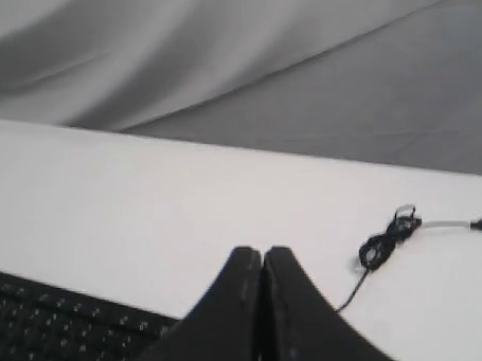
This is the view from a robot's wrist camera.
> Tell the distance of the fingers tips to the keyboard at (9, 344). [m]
I'd put it at 0.360 meters.
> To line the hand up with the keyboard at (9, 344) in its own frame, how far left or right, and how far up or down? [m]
It's 0.189 meters to the left and 0.199 meters down in the gripper's frame.
